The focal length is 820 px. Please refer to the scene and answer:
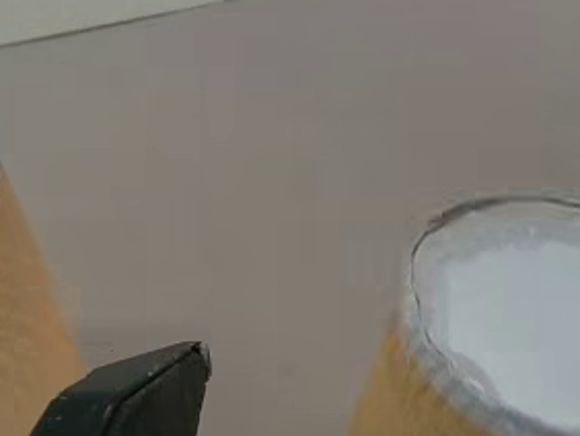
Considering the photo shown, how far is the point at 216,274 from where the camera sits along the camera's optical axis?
0.235m

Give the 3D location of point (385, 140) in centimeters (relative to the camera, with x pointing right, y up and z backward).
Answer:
(3.4, 2.7, -29.0)

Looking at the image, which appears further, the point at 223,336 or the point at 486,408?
the point at 223,336

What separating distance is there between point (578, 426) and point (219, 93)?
0.742 feet

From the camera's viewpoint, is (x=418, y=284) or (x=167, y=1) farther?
(x=167, y=1)

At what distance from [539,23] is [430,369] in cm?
28.8

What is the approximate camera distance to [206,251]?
0.794ft

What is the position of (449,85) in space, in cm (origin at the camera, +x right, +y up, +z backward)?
(6.2, 5.1, -32.0)

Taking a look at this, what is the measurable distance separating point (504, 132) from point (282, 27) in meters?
0.105

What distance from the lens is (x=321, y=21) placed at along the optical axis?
1.155 ft

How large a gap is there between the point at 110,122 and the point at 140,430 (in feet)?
0.723

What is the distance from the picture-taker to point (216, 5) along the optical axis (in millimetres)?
357

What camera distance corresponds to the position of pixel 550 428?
0.103 m

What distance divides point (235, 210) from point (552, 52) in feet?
0.554

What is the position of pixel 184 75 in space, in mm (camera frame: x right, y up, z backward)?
(-38, 51, -315)

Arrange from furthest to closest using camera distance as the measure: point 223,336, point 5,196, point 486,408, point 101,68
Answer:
point 101,68 > point 223,336 > point 5,196 > point 486,408

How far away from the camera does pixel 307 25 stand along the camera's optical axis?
0.348 metres

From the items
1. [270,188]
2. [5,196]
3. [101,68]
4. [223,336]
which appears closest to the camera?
[5,196]

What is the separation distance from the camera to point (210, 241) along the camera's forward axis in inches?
9.69

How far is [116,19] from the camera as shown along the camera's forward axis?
13.52 inches

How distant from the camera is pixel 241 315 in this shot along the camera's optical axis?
223 millimetres

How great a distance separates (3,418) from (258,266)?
9.3cm

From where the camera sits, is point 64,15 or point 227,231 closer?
point 227,231
